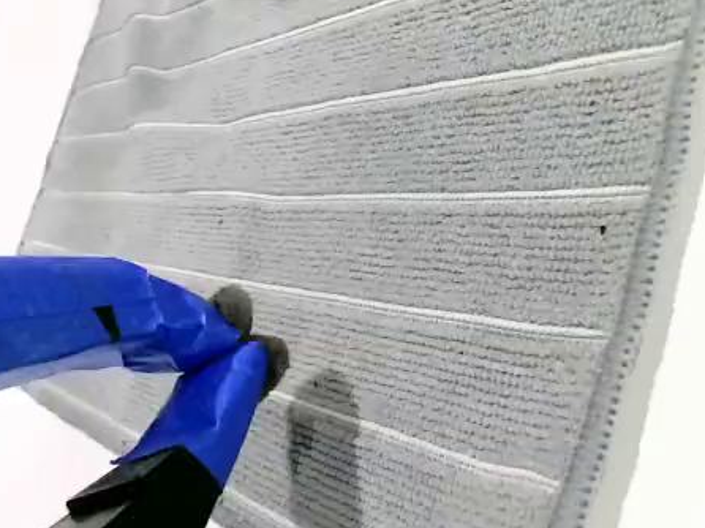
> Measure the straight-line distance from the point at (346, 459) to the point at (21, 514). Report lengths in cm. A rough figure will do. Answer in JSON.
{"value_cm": 14}
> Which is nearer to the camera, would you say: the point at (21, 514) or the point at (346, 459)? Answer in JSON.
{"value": "point at (346, 459)"}
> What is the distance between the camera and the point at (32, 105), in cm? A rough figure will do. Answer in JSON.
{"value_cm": 35}
